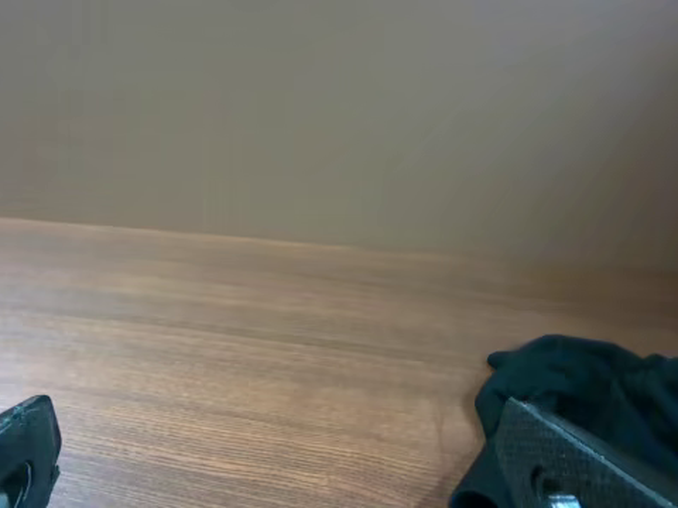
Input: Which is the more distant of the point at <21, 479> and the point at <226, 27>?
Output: point at <226, 27>
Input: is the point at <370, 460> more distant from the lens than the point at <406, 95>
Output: Nope.
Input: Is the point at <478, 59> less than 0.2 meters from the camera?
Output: Nope.
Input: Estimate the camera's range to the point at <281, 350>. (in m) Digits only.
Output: 0.414
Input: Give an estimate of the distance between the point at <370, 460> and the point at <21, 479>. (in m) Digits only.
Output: 0.270
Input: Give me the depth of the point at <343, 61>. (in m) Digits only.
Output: 0.530
